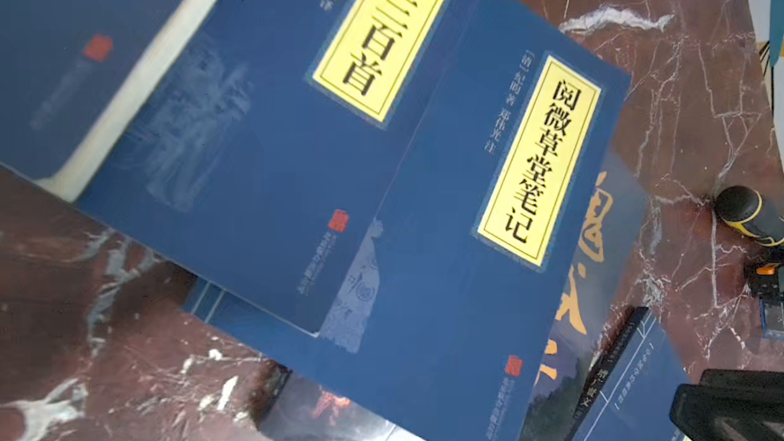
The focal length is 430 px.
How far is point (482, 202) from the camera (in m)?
0.181
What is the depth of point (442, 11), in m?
0.180
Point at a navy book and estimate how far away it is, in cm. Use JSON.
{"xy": [429, 347], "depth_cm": 16.4}
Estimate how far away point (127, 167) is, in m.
0.136
